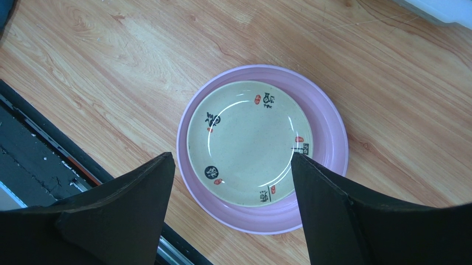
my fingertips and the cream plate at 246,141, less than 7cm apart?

No

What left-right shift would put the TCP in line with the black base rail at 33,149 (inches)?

Probably 13.2in left.

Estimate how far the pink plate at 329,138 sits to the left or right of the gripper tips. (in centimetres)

Roughly 10.9cm right.

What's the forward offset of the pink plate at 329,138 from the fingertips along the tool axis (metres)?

Still 0.082m.

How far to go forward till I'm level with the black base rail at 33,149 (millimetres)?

145mm forward.

